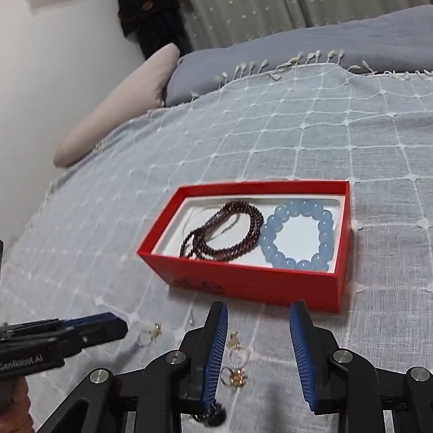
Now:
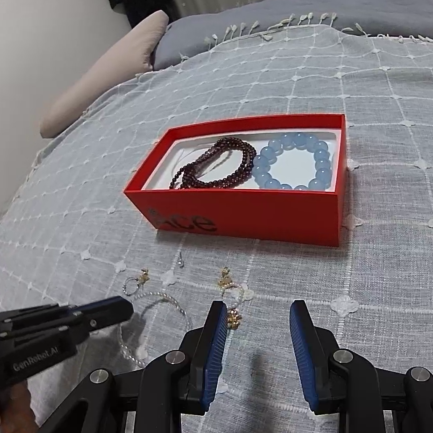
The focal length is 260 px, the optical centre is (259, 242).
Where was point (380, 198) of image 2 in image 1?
[382, 262]
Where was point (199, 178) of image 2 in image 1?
[209, 242]
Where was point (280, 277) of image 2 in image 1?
[283, 342]
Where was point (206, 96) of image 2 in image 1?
[216, 142]
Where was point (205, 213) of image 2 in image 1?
[214, 279]
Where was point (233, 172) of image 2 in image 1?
[240, 240]
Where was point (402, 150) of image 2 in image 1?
[405, 209]
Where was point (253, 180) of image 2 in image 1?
[259, 250]
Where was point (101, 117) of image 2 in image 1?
[114, 153]
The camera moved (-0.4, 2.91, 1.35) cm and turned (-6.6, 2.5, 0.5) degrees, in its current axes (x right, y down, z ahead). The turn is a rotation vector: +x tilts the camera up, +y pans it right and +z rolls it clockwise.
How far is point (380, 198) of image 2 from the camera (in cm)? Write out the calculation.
Same point in image 1: (382, 262)
Lens distortion: too large to triangulate
Estimated depth ≈ 19.5 cm
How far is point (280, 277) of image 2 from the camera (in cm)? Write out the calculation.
Same point in image 1: (283, 342)
Lens distortion: too large to triangulate
Estimated depth ≈ 18.3 cm
